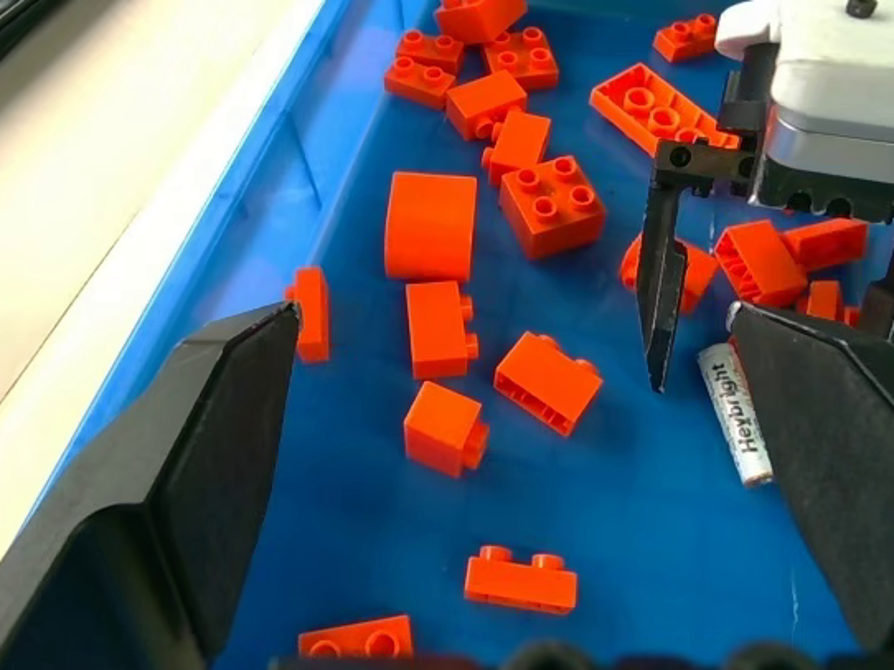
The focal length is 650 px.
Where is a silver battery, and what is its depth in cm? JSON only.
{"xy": [721, 372], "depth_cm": 20.1}
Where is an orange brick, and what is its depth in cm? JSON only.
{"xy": [553, 385], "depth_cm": 19.2}
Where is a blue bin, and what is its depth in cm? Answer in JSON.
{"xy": [691, 563], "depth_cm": 18.0}
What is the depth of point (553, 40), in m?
0.300
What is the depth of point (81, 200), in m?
0.246
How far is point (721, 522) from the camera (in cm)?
18.6
